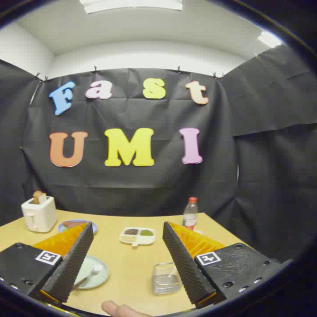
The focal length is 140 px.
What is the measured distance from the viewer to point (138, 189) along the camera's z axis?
38.37 inches

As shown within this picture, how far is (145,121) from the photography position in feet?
3.405

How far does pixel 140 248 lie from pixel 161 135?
2.799 feet

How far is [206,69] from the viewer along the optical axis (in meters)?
1.164

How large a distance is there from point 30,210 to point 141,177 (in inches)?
29.64

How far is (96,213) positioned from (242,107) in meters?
1.489

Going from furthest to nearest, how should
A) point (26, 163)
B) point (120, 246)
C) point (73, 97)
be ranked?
point (73, 97) > point (26, 163) > point (120, 246)

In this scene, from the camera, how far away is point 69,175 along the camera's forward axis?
879mm

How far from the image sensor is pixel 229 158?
1.035 metres

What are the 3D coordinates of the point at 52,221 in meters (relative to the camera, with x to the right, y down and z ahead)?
(-0.514, 0.370, 0.493)

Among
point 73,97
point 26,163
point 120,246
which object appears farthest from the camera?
point 73,97

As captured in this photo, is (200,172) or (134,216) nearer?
(134,216)

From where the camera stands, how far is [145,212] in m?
0.969

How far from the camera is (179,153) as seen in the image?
41.20 inches

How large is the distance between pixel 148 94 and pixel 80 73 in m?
0.724

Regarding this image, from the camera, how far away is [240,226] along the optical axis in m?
0.825

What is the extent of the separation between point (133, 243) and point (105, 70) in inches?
58.76

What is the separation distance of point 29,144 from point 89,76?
0.866 meters

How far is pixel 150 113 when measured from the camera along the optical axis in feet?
3.441

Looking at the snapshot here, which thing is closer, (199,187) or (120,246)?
(120,246)

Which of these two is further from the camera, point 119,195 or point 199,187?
point 199,187

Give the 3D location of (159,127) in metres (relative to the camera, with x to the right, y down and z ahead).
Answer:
(0.010, -0.273, 1.055)

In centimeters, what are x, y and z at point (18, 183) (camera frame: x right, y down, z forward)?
(-102.2, 21.5, 64.5)
